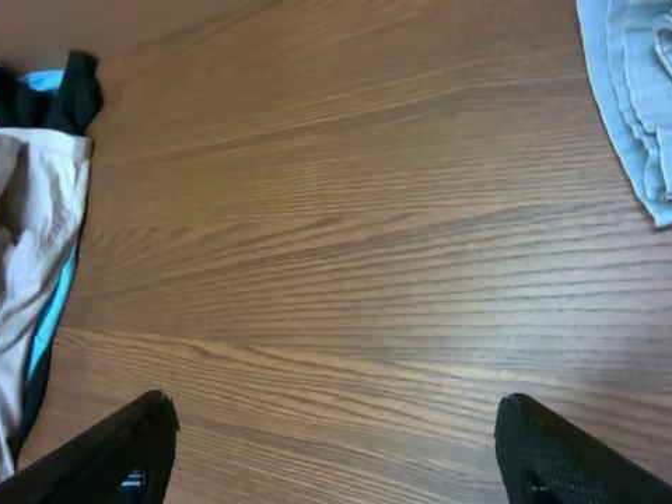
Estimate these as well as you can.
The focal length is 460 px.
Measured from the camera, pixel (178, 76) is 55 cm away.
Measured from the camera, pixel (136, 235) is 53 cm away.
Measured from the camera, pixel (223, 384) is 43 cm away.
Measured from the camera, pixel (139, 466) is 8 cm away.
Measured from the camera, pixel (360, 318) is 38 cm away.
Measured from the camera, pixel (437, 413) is 34 cm away.
